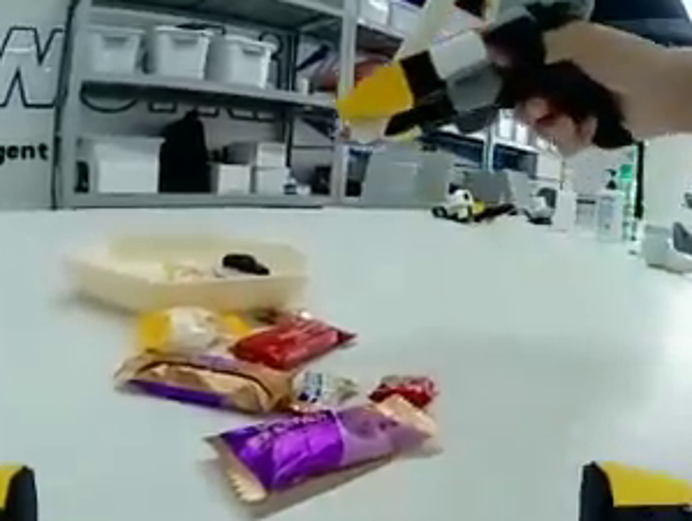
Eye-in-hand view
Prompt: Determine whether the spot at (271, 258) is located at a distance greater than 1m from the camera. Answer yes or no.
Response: no

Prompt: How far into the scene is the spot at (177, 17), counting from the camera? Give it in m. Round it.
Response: 2.5

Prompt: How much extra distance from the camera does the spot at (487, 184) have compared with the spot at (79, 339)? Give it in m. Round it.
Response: 2.9

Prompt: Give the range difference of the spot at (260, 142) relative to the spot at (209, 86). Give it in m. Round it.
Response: 0.6

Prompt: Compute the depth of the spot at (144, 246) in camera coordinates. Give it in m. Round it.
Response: 0.5

